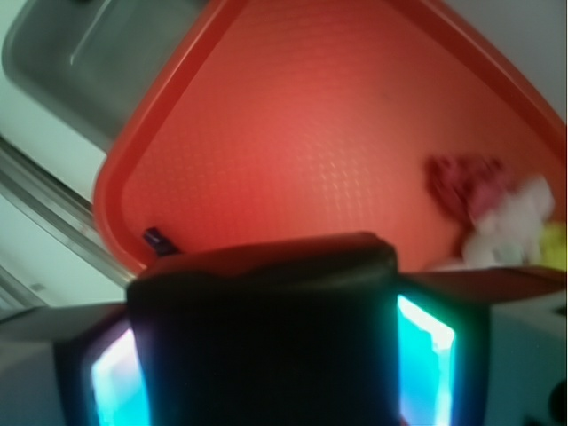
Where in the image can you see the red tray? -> (292, 133)
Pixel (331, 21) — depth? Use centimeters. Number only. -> 21.0
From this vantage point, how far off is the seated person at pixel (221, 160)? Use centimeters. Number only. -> seated person not found
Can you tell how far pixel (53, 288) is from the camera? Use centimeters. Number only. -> 25.3
